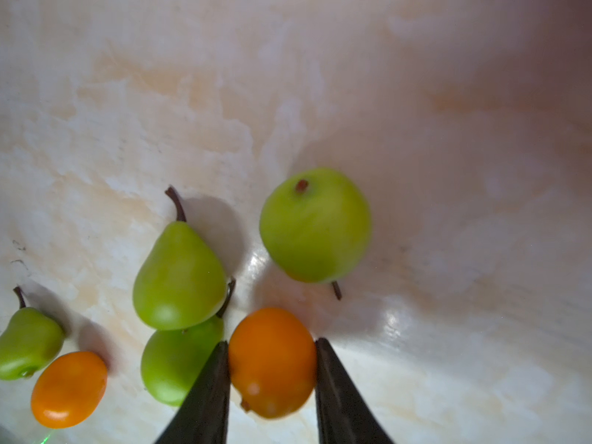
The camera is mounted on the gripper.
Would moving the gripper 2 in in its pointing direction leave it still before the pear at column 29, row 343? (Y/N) N
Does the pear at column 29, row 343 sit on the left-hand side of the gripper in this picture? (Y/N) Y
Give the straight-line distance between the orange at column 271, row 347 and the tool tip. 0.017 m
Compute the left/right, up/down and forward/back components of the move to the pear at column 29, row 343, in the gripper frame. left: 0.128 m, down: 0.030 m and forward: 0.028 m
